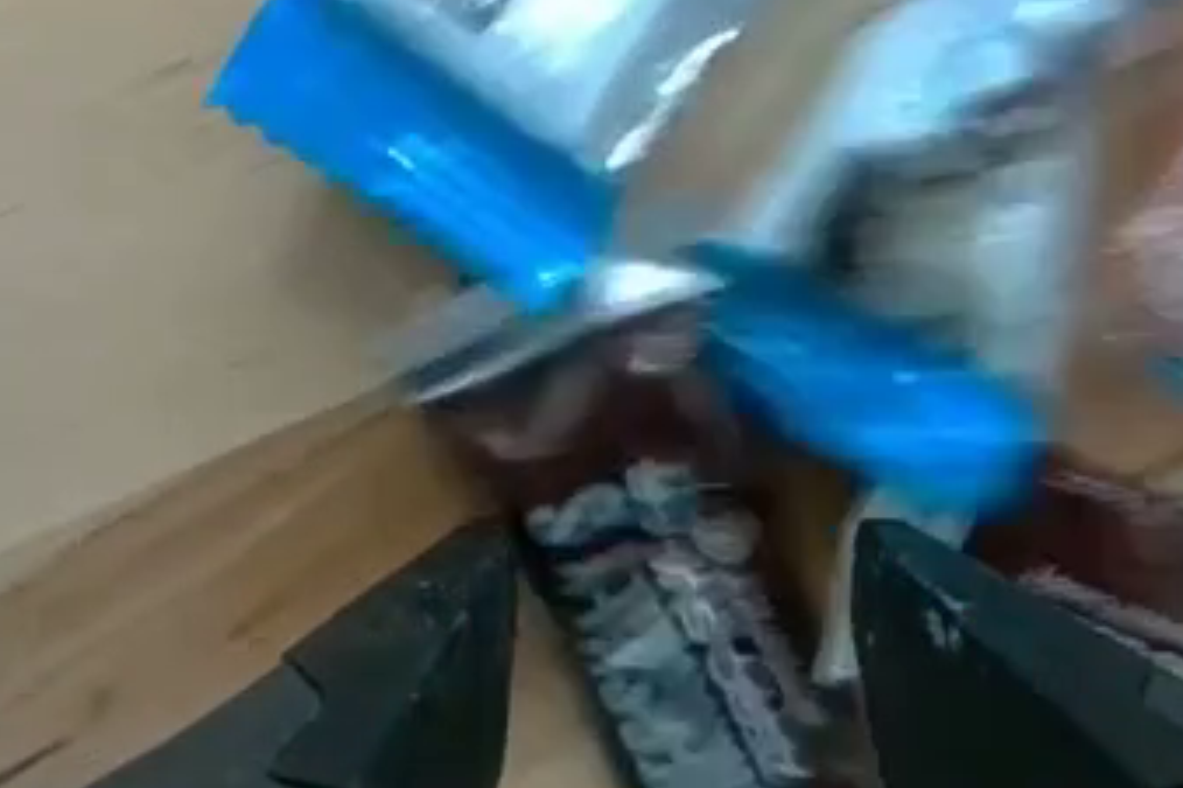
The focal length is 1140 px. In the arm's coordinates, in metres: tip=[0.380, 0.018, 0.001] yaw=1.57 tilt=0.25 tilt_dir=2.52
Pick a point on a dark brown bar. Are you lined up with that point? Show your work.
Dark brown bar: pixel (673, 670)
Going straight down, the gripper lands at: (697, 578)
Offset right in the image ≈ -0.004 m
Offset up in the image ≈ -0.007 m
Image right, in the arm's axes = (cos(yaw), sin(yaw)) = (cos(1.57), sin(1.57)) = (0.001, 1.000)
Image up, in the arm's axes = (-sin(yaw), cos(yaw)) = (-1.000, 0.001)
Move = offset right * image right + offset up * image up = -0.004 * (0.001, 1.000) + (-0.007) * (-1.000, 0.001) = (0.007, -0.004) m
Goal = tip + move = (0.380, 0.018) + (0.007, -0.004) = (0.387, 0.014) m
Distance to move = sqrt(0.007^2 + (-0.004)^2) = 0.008 m
Lined up (within 0.02 m)? 0.008 < 0.02, so yes
